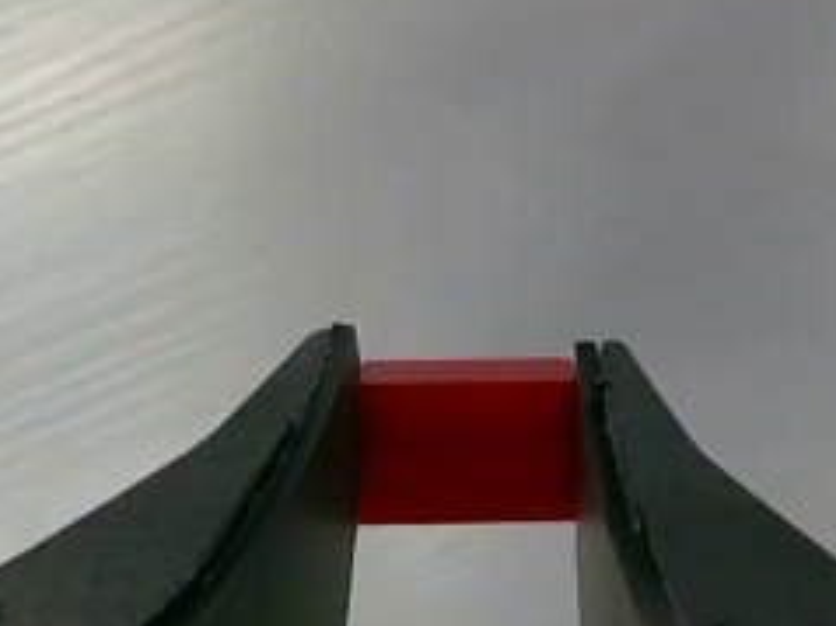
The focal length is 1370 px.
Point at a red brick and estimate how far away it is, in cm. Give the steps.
Location: (466, 438)
Endpoints: (470, 361), (470, 522)
Apparent size = 522 - 361 = 161 px
Actual size ~ 1.7 cm
Depth = focal length * actual size / apparent size = 1370 * 1.7 / 161 = 14.5 cm
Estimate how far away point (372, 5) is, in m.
0.271
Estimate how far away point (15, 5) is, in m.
0.262
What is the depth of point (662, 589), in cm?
8.1
